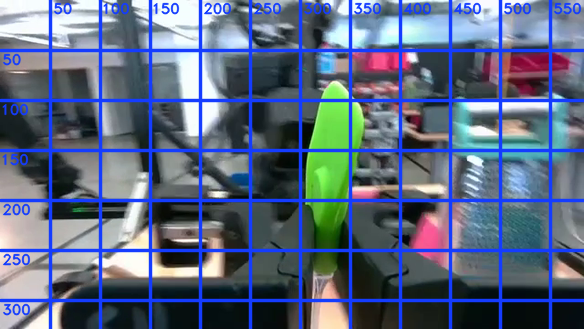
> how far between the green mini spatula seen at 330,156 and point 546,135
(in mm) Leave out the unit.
386
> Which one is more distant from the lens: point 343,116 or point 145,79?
point 145,79
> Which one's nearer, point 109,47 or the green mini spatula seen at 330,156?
green mini spatula seen at 330,156
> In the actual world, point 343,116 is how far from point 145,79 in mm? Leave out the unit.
629
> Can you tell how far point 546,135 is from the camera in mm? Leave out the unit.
348
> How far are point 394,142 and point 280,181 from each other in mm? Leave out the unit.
2086
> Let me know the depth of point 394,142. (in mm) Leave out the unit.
2149
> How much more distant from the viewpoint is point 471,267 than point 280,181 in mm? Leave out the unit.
175
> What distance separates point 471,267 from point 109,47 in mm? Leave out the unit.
5067
